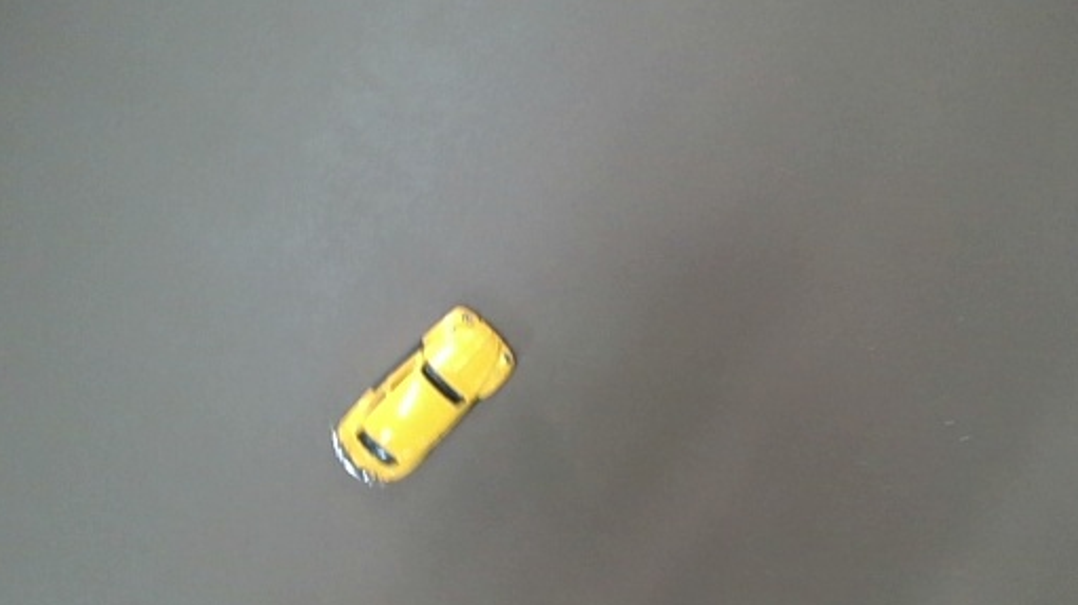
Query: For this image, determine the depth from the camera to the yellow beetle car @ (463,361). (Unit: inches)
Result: 17.2 in
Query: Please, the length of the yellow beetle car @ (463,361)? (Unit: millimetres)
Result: 116 mm
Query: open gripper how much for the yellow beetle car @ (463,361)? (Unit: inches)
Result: 1.8 in
